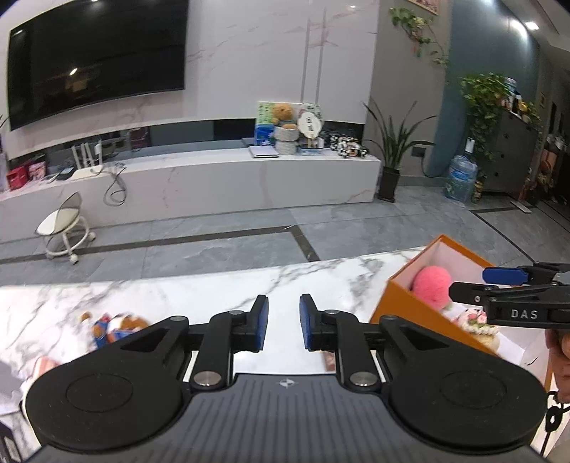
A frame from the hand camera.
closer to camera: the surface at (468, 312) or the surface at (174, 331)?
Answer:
surface at (174, 331)
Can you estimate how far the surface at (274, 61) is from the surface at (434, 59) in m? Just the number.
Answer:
1.327
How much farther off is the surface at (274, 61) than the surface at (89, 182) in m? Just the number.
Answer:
0.196
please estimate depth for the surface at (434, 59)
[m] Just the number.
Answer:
1.515
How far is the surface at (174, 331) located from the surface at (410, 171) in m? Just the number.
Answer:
2.363
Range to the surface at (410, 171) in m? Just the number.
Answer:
2.081
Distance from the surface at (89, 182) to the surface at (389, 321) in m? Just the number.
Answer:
1.525
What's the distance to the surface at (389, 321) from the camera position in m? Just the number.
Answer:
0.095
